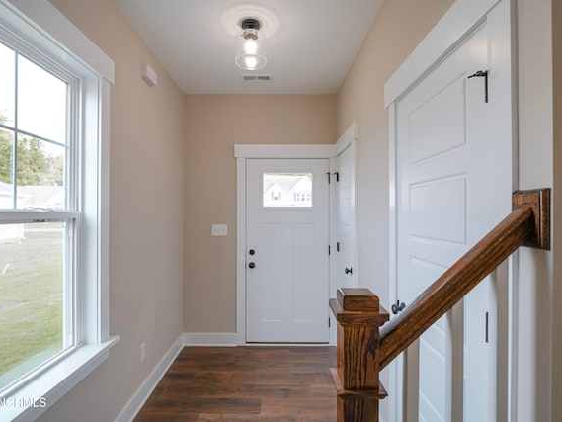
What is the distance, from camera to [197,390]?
7.61 ft

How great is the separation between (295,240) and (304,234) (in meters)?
0.11

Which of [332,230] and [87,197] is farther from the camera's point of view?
[332,230]

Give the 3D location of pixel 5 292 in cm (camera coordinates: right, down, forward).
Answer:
(-113, 33, 121)

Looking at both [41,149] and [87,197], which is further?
[87,197]

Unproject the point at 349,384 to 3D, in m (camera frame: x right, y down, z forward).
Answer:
(0.15, 0.40, 0.69)

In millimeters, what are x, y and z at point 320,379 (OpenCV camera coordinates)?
(325, 1393, 2513)

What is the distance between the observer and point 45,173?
1.41m

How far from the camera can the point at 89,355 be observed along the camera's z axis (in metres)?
1.51

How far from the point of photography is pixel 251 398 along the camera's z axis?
2.23m

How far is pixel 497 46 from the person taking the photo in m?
0.91

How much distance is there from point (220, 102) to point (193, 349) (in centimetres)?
257

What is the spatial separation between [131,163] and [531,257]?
213 centimetres

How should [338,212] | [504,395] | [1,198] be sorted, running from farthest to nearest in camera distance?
[338,212]
[1,198]
[504,395]

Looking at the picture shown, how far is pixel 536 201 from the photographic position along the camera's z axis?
751 mm

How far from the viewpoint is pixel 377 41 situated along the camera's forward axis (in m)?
1.95

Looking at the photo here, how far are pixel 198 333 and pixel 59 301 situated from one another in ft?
6.11

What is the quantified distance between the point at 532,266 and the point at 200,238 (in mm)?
2820

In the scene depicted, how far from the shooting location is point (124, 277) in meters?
1.94

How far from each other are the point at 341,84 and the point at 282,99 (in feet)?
2.02

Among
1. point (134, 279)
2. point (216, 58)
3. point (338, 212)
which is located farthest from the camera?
point (338, 212)

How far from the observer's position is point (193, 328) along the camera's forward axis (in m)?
3.16
